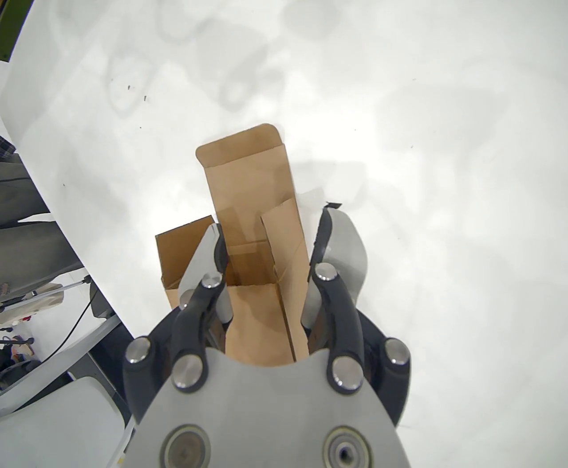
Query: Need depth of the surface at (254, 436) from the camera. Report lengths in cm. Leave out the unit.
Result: 4.6
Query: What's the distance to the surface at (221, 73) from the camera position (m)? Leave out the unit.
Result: 0.174
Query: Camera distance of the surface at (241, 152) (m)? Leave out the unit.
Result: 0.186
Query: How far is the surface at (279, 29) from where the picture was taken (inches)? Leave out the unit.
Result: 6.1
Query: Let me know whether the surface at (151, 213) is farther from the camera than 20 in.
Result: Nope.
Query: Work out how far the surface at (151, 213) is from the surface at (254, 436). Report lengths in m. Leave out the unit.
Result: 0.241
